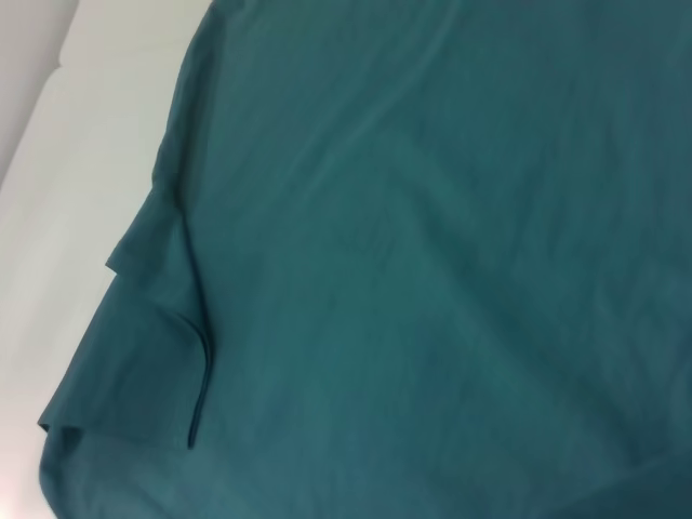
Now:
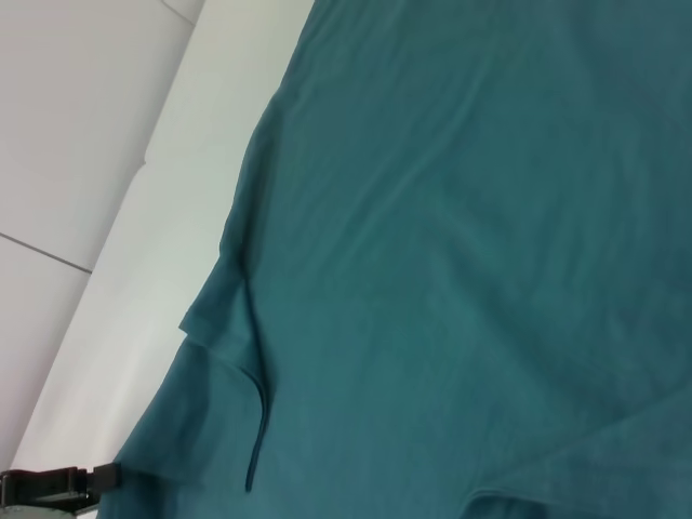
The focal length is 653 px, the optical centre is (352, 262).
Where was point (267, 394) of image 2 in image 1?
[211, 345]
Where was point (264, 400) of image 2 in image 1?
[208, 352]
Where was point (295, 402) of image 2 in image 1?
[243, 357]
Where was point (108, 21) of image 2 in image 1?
out of view
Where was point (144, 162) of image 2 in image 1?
[59, 65]
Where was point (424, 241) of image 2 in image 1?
[389, 191]
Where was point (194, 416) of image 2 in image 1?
[127, 364]
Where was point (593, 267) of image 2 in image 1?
[579, 237]
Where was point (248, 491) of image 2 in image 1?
[190, 448]
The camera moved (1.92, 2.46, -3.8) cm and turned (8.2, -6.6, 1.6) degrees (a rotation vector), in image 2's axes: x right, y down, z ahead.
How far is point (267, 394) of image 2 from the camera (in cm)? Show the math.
Match in image 1: (211, 345)
Lens distortion: small
Without the rotation = (211, 345) rotated by (-8.2, 6.6, -1.6) degrees = (289, 443)
Shift in y = 443 - 394 = 49 px
Pixels from centre = 443 - 262 = 181 px
Depth = (focal length * move down - pixels from centre * move ahead) / shift = (653 * 2.46 - 181 * (-3.8)) / 49 = (1606.38 - (-687.8)) / 49 = 2294.18 / 49 = 46.8 cm
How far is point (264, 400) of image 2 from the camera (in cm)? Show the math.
Match in image 1: (208, 352)
Lens distortion: small
Without the rotation = (208, 352) rotated by (-8.2, 6.6, -1.6) degrees = (286, 450)
Shift in y = 450 - 400 = 50 px
Pixels from centre = 450 - 262 = 188 px
Depth = (focal length * move down - pixels from centre * move ahead) / shift = (653 * 2.46 - 188 * (-3.8)) / 50 = (1606.38 - (-714.4)) / 50 = 2320.78 / 50 = 46.4 cm
